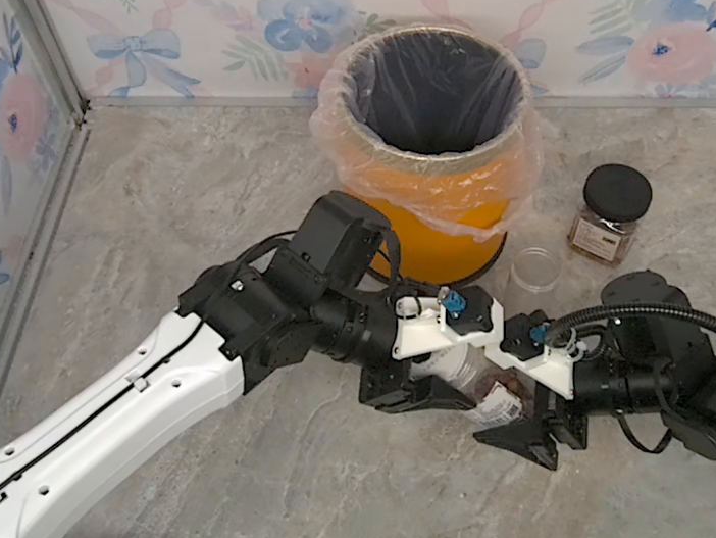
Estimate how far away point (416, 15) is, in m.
1.14
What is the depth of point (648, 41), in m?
1.19
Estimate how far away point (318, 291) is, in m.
0.57
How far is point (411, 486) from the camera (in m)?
0.86
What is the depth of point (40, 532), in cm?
42.4
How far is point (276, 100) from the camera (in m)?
1.24
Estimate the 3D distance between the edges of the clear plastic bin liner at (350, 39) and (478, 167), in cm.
23.7
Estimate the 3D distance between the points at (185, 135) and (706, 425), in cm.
87.1
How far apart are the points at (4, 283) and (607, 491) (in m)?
0.84
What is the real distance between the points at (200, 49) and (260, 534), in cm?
70.9
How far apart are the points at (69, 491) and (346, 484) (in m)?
0.47
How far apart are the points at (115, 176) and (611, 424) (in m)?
0.78
